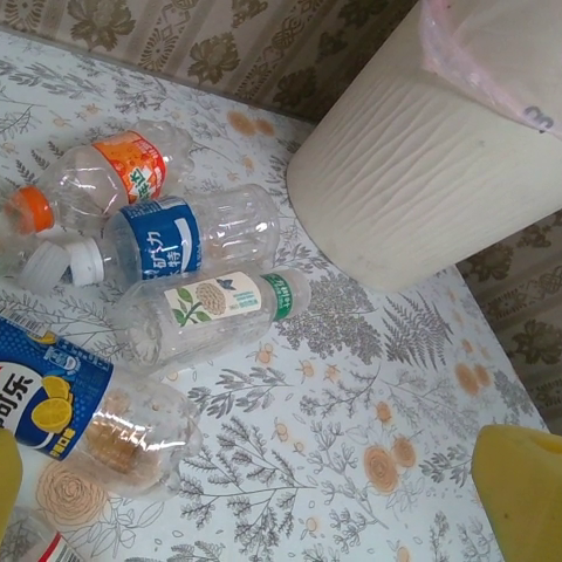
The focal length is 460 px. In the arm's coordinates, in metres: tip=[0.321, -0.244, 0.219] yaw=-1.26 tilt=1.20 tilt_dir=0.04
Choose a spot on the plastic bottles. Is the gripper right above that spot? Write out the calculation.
Plastic bottles: pixel (151, 271)
Spot straight below the gripper: (53, 545)
Offset right in the image: about 0.028 m
Offset up in the image: about 0.166 m
Image right, in the arm's axes = (cos(yaw), sin(yaw)) = (cos(-1.26), sin(-1.26)) = (0.306, -0.952)
Image up, in the arm's axes = (-sin(yaw), cos(yaw)) = (0.952, 0.306)
Move = offset right * image right + offset up * image up = 0.028 * (0.306, -0.952) + 0.166 * (0.952, 0.306) = (0.167, 0.024) m
Goal = tip + move = (0.321, -0.244) + (0.167, 0.024) = (0.488, -0.220) m
Distance to move = sqrt(0.167^2 + 0.024^2) = 0.169 m
Lined up (within 0.02 m)? 0.169 >= 0.02, so no
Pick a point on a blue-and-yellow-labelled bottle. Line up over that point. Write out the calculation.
Blue-and-yellow-labelled bottle: pixel (34, 392)
Spot straight below the gripper: (53, 545)
Offset right in the image: about -0.024 m
Offset up in the image: about 0.061 m
Image right, in the arm's axes = (cos(yaw), sin(yaw)) = (cos(-1.26), sin(-1.26)) = (0.306, -0.952)
Image up, in the arm's axes = (-sin(yaw), cos(yaw)) = (0.952, 0.306)
Move = offset right * image right + offset up * image up = -0.024 * (0.306, -0.952) + 0.061 * (0.952, 0.306) = (0.051, 0.042) m
Goal = tip + move = (0.321, -0.244) + (0.051, 0.042) = (0.372, -0.202) m
Distance to move = sqrt(0.051^2 + 0.042^2) = 0.066 m
Lined up already (within 0.02 m)? 0.066 >= 0.02, so no
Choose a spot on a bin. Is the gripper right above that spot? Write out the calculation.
Bin: pixel (432, 176)
Spot straight below the gripper: (53, 545)
Offset right in the image: about 0.234 m
Offset up in the image: about 0.287 m
Image right, in the arm's axes = (cos(yaw), sin(yaw)) = (cos(-1.26), sin(-1.26)) = (0.306, -0.952)
Image up, in the arm's axes = (-sin(yaw), cos(yaw)) = (0.952, 0.306)
Move = offset right * image right + offset up * image up = 0.234 * (0.306, -0.952) + 0.287 * (0.952, 0.306) = (0.345, -0.135) m
Goal = tip + move = (0.321, -0.244) + (0.345, -0.135) = (0.666, -0.379) m
Distance to move = sqrt(0.345^2 + (-0.135)^2) = 0.370 m
Lined up (within 0.02 m)? 0.370 >= 0.02, so no
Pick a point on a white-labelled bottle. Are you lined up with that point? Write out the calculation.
White-labelled bottle: pixel (210, 310)
Spot straight below the gripper: (53, 545)
Offset right in the image: about 0.065 m
Offset up in the image: about 0.138 m
Image right, in the arm's axes = (cos(yaw), sin(yaw)) = (cos(-1.26), sin(-1.26)) = (0.306, -0.952)
Image up, in the arm's axes = (-sin(yaw), cos(yaw)) = (0.952, 0.306)
Move = offset right * image right + offset up * image up = 0.065 * (0.306, -0.952) + 0.138 * (0.952, 0.306) = (0.151, -0.020) m
Goal = tip + move = (0.321, -0.244) + (0.151, -0.020) = (0.472, -0.264) m
Distance to move = sqrt(0.151^2 + (-0.020)^2) = 0.152 m
Lined up (within 0.02 m)? 0.152 >= 0.02, so no
